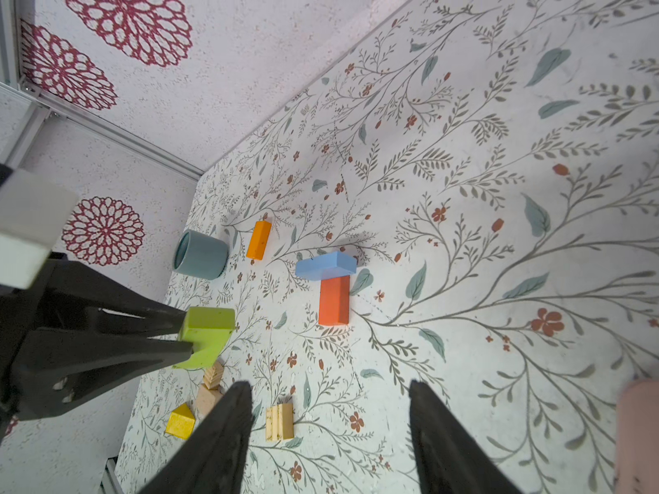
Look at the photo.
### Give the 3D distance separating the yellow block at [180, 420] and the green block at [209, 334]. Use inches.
I'd say 13.9 in.

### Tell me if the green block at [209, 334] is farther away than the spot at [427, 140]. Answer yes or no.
no

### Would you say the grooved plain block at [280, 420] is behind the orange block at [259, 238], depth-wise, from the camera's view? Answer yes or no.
no

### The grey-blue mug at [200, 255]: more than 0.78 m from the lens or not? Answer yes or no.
no

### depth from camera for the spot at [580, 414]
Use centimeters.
Around 14.9 cm.

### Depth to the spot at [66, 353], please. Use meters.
Maybe 0.139 m.

